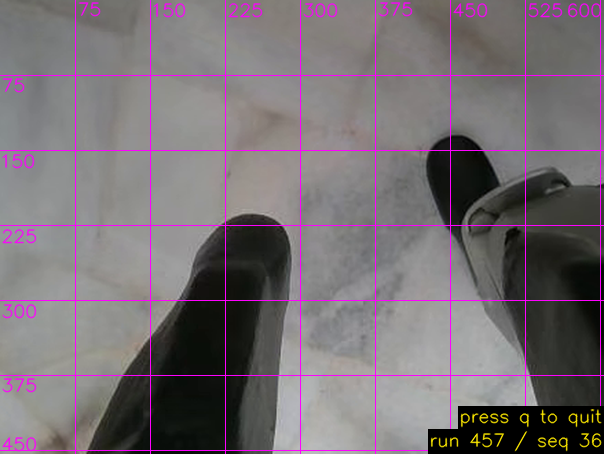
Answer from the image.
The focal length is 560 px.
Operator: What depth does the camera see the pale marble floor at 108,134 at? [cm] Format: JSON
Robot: {"value_cm": 70}
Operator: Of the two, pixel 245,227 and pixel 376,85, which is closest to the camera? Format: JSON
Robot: {"value": "pixel 245,227"}
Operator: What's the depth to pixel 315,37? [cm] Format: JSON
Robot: {"value_cm": 63}
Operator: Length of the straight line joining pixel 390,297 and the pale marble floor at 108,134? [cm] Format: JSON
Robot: {"value_cm": 39}
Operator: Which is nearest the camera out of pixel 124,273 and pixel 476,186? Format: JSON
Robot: {"value": "pixel 476,186"}
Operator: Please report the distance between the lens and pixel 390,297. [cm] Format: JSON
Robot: {"value_cm": 66}
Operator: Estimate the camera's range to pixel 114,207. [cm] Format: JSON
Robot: {"value_cm": 71}
